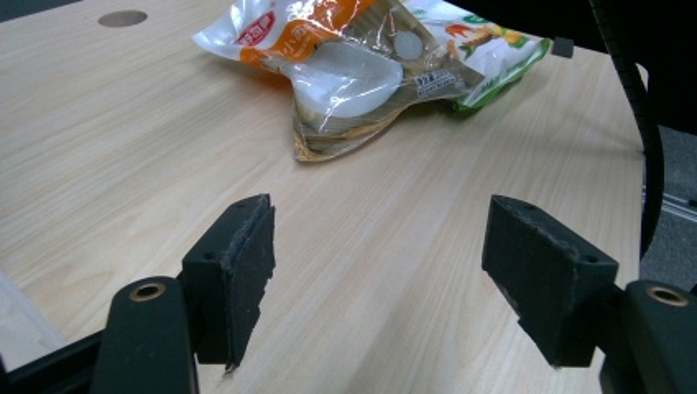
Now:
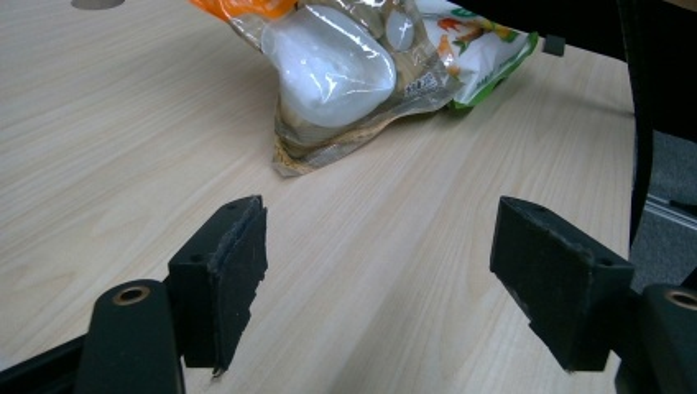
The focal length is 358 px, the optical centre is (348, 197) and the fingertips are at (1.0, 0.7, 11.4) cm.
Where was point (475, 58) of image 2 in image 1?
[481, 62]
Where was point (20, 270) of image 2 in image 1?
[65, 268]
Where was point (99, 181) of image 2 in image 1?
[131, 186]
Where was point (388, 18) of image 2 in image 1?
[396, 38]
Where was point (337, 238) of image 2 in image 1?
[356, 235]
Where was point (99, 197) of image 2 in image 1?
[132, 201]
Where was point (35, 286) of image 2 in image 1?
[79, 283]
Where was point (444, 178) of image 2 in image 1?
[457, 177]
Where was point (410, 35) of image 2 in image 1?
[418, 47]
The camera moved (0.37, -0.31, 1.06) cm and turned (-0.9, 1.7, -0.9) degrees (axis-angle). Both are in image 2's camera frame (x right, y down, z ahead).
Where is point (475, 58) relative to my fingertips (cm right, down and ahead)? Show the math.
Match in image 1: (481, 62)
Lens distortion: small
Corrected for the turn = (481, 62) rotated by (0.9, -1.7, 0.9) degrees = (472, 59)
Parallax in x = 472 − 475 = -3 px, too small to triangulate
Depth ≈ 26.5 cm
Right of the camera = (x − centre x) × depth ÷ focal length = (475 − 348) × 26.5 ÷ 358 = 9.4 cm
Down from the camera = (y − centre y) × depth ÷ focal length = (58 − 197) × 26.5 ÷ 358 = -10.3 cm
From the fingertips = (right, down, depth) − fingertips = (9.4, -10.3, 26.5) − (1.0, 0.7, 11.4) = (8.4, -11.0, 15.1) cm
Is that point where the fingertips would close? no
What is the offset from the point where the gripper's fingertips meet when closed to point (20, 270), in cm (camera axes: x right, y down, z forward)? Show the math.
Match in image 1: (65, 268)
Lens distortion: small
Corrected for the turn = (65, 268) rotated by (0.9, -1.7, 0.9) degrees = (47, 259)
Parallax in x = 47 − 20 = 27 px
Pixels from centre = 47 − 348 = -301 px
Depth = (focal length × move right − pixels from centre × move ahead) ÷ parallax = (358 × 0.37 − (-301) × 1.06) ÷ 27 = (132.46 − (-319.06)) ÷ 27 = 451.52 ÷ 27 = 16.7 cm
Right of the camera ≈ -15.5 cm
Down from the camera ≈ 3.4 cm
From the fingertips = (right, down, depth) − fingertips = (-15.5, 3.4, 16.7) − (1.0, 0.7, 11.4) = (-16.5, 2.7, 5.3) cm
Is that point where the fingertips would close? no
